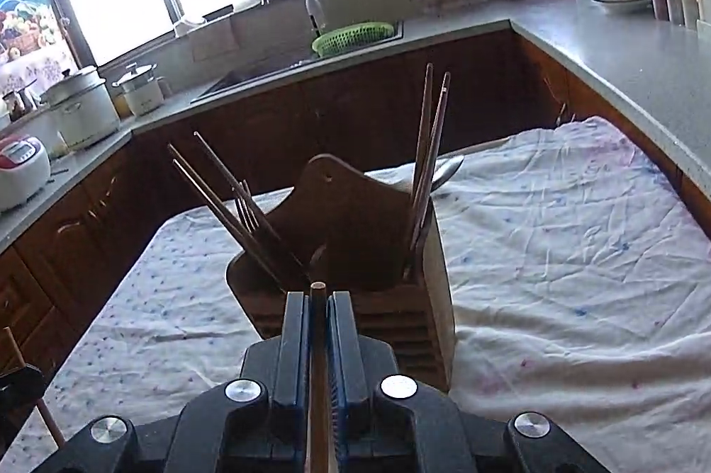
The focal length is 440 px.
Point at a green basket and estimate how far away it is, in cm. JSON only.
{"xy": [356, 36], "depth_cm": 138.4}
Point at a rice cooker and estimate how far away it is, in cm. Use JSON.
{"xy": [10, 170], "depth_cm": 110.6}
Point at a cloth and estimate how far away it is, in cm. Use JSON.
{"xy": [600, 314], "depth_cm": 30.1}
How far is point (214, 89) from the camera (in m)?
1.671
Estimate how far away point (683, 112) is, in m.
0.401
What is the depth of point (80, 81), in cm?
151.9
